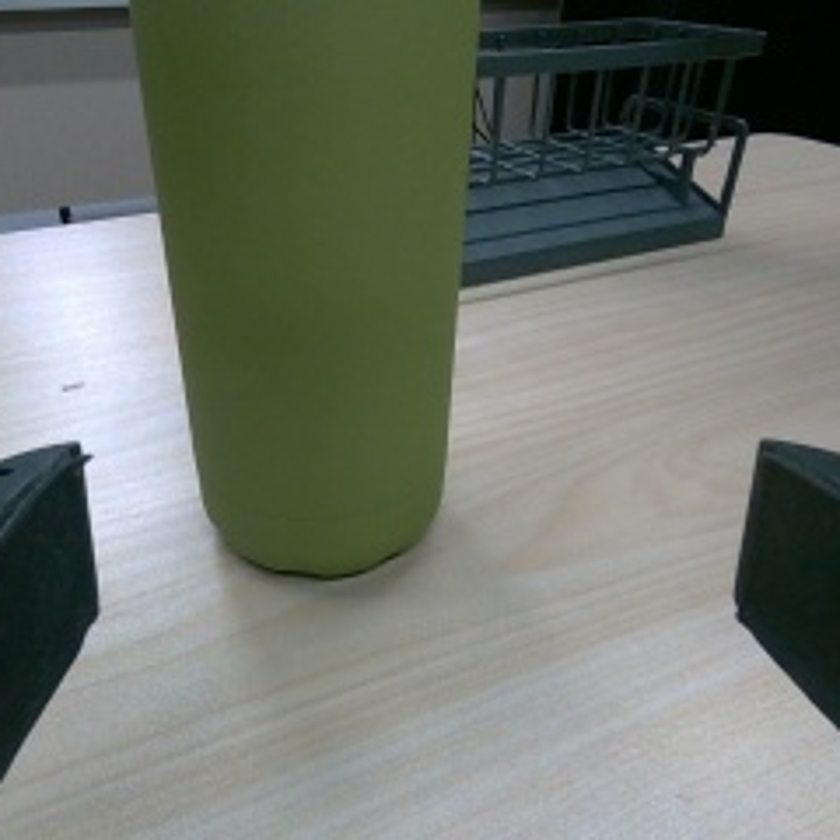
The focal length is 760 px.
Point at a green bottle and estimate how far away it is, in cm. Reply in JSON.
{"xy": [309, 92], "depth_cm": 13.7}
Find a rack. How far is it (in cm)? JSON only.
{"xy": [607, 166], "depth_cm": 43.5}
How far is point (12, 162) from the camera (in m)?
1.427
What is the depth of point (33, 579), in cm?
8.1
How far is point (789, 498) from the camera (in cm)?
8.8
